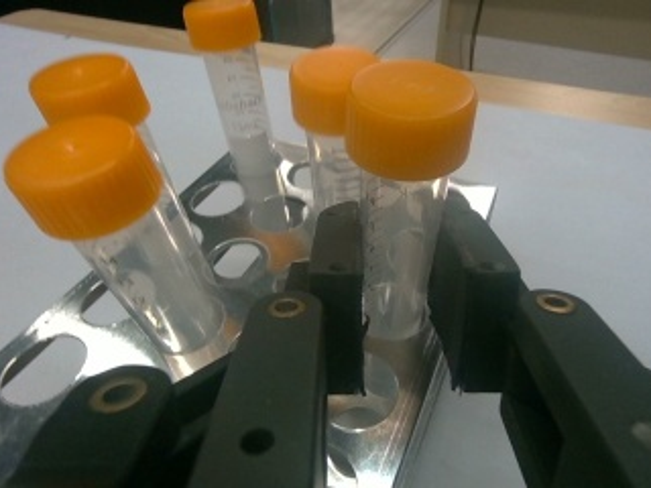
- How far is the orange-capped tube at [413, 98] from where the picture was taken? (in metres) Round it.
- 0.06 m.
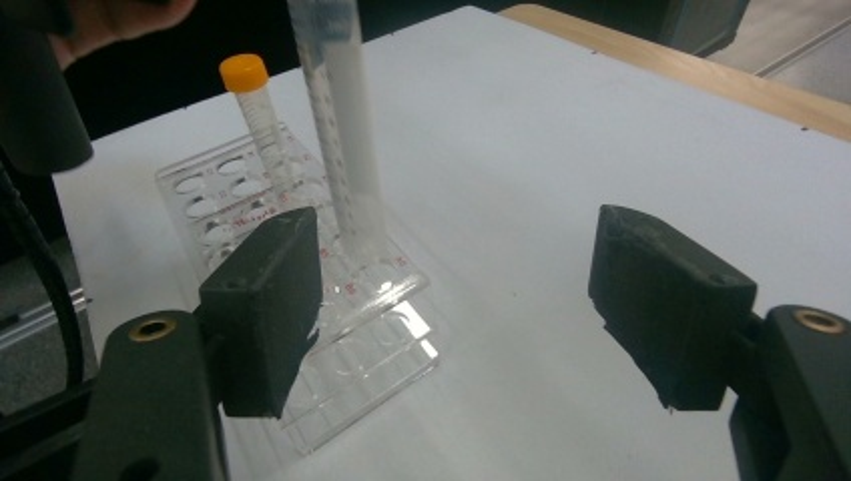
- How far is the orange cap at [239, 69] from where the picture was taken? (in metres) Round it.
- 0.21 m.
